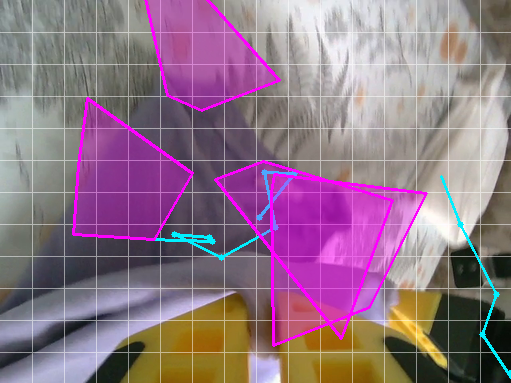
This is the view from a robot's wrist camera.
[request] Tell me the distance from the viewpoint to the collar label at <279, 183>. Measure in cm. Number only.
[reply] 26.4
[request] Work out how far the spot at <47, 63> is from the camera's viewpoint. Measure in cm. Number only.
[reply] 14.6
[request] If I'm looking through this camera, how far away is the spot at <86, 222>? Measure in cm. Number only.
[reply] 17.3
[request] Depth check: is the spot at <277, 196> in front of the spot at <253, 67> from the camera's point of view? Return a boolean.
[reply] false
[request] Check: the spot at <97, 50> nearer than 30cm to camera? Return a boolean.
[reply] true
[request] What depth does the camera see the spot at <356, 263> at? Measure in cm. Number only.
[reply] 41.6
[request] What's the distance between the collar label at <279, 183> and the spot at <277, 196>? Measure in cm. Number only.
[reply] 1.2
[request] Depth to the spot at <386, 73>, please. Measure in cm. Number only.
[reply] 31.0
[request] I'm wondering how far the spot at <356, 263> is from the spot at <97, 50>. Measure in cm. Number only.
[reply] 37.6
